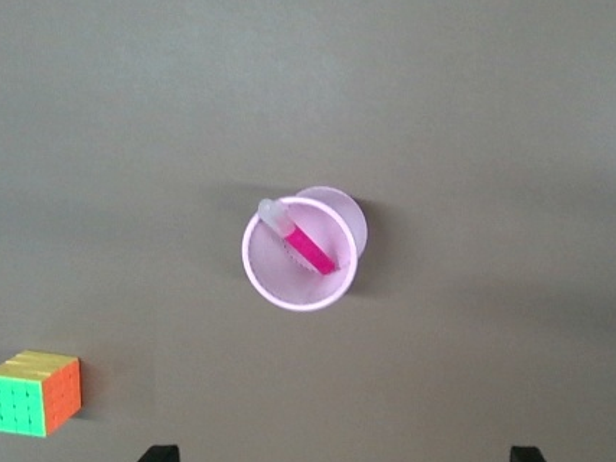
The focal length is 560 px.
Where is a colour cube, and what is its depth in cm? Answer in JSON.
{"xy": [33, 394], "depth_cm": 52.9}
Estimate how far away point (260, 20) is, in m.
0.482
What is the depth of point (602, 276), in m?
0.513
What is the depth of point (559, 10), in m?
0.459
